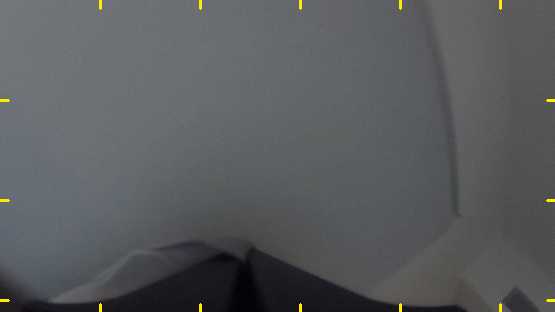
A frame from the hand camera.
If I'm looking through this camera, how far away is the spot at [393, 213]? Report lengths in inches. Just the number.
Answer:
40.8
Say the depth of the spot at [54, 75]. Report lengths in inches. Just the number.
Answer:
19.4
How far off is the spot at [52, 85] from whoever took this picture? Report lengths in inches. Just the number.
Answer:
19.6
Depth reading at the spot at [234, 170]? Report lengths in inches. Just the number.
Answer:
28.7
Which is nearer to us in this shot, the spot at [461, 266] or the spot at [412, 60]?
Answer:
spot at [412, 60]
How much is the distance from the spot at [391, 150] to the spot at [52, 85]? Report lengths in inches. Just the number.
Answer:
34.1
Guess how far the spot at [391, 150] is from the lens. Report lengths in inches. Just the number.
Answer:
35.9
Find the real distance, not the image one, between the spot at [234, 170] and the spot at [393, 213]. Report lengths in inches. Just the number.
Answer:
23.5
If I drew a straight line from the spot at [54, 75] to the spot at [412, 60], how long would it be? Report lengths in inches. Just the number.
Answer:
33.7
